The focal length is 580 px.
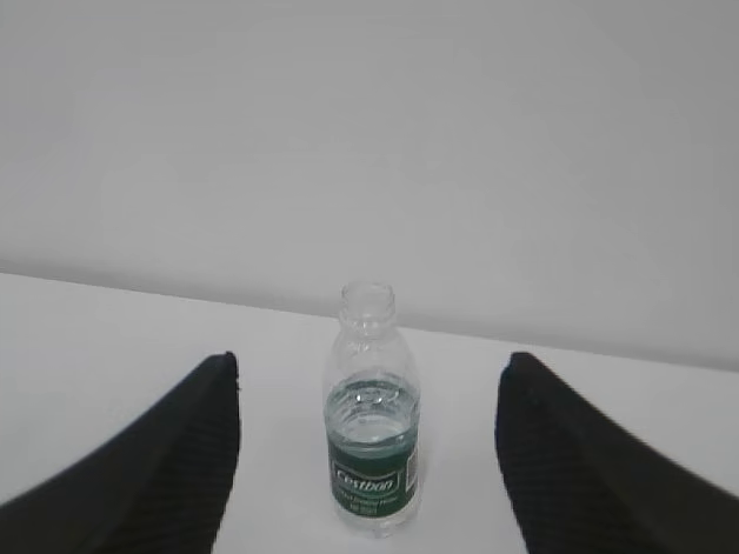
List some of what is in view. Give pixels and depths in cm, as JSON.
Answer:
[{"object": "bottle", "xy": [373, 465], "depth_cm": 34.3}]

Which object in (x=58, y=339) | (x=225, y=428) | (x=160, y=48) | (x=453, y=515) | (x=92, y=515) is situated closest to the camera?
(x=92, y=515)

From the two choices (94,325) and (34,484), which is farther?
(94,325)

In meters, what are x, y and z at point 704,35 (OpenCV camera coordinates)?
(0.223, -0.161, 0.382)

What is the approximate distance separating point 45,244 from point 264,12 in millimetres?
391

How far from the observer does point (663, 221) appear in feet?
1.53

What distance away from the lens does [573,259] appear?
504 mm

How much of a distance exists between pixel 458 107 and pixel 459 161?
4.6 centimetres

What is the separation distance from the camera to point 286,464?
43.6 centimetres

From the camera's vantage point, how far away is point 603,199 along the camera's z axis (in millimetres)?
466

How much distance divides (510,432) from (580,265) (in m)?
0.43

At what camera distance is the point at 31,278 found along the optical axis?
681mm

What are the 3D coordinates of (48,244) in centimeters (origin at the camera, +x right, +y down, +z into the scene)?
(-36.0, -3.7, 65.2)

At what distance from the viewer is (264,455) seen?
443 millimetres

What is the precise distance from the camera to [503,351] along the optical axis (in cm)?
53.7

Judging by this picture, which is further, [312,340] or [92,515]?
[312,340]

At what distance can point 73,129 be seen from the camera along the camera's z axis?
0.55 meters

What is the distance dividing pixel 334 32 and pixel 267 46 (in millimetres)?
58
